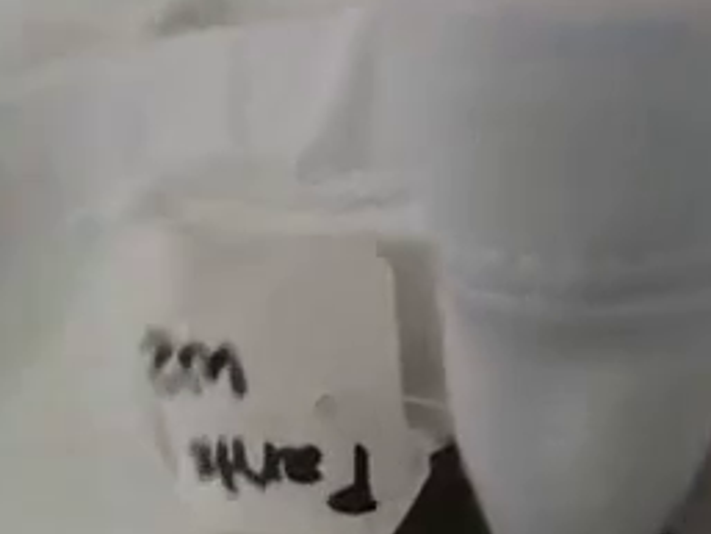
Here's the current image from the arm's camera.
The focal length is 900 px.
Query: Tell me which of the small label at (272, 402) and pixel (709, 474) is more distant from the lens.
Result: the small label at (272, 402)
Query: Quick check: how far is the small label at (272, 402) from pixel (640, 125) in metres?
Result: 0.064 m
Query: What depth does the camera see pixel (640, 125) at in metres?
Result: 0.108 m
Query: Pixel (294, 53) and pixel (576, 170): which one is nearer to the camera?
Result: pixel (576, 170)
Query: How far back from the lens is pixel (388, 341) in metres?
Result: 0.123 m
